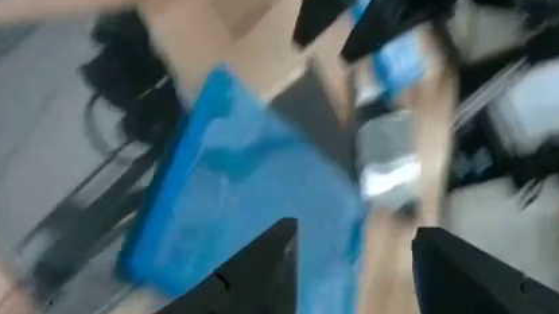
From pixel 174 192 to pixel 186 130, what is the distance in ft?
0.11

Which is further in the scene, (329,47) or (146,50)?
(329,47)

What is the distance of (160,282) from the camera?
204 mm

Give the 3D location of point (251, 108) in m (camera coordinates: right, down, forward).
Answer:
(-0.017, -0.030, 0.270)

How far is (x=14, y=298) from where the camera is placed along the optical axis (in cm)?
16.5

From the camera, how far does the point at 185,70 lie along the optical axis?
0.24m

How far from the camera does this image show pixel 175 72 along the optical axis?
239 millimetres

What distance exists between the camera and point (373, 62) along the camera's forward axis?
39.7 centimetres

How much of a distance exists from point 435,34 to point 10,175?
1.691 feet

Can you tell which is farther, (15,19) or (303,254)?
(303,254)

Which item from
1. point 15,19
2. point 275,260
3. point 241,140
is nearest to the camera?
point 275,260

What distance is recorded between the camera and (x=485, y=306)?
66mm

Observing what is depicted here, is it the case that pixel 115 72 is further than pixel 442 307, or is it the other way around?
pixel 115 72

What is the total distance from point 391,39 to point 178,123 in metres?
0.13

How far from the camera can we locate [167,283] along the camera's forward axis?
8.12 inches

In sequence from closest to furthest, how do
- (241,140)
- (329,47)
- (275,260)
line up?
(275,260)
(241,140)
(329,47)

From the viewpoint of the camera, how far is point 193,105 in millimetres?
242

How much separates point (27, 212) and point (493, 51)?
0.66 m

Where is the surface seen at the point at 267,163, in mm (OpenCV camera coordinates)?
(-7, 4, 269)

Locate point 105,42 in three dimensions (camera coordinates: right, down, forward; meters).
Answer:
(-0.082, -0.054, 0.215)

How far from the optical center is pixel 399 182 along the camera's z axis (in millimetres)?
367

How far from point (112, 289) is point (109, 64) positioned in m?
0.10

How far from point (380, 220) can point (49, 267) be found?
9.39 inches
